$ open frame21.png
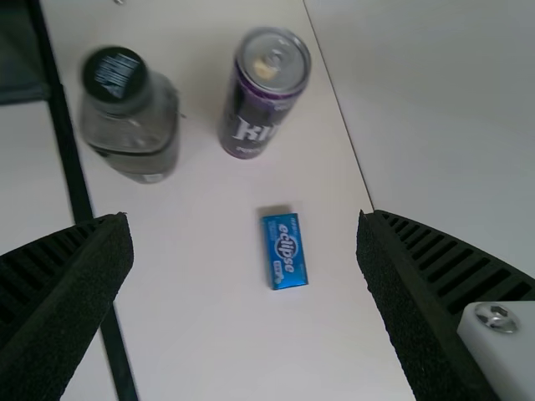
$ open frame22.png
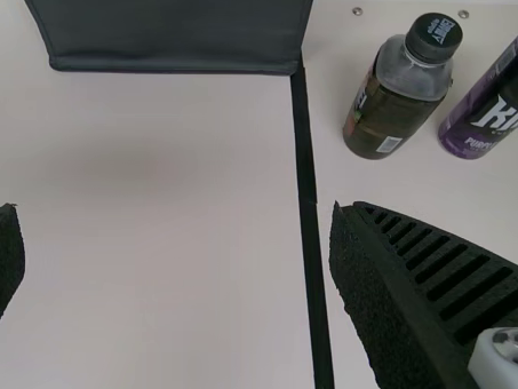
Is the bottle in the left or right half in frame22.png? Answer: right
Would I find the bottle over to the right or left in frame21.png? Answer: left
